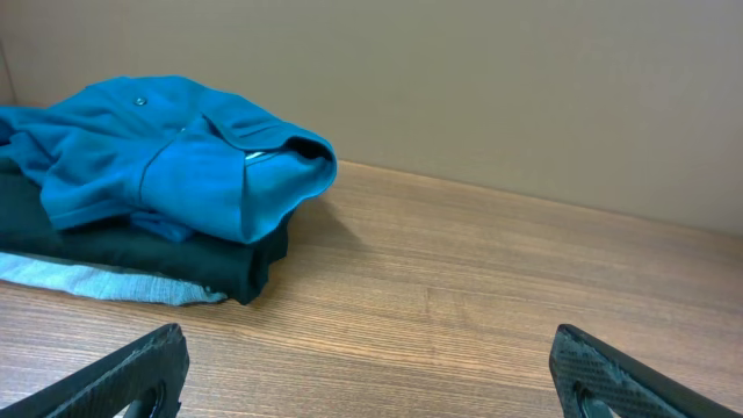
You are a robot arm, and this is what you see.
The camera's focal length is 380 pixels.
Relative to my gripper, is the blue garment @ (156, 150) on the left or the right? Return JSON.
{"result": "left"}

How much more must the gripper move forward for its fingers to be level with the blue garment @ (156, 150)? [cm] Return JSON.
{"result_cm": 23.1}

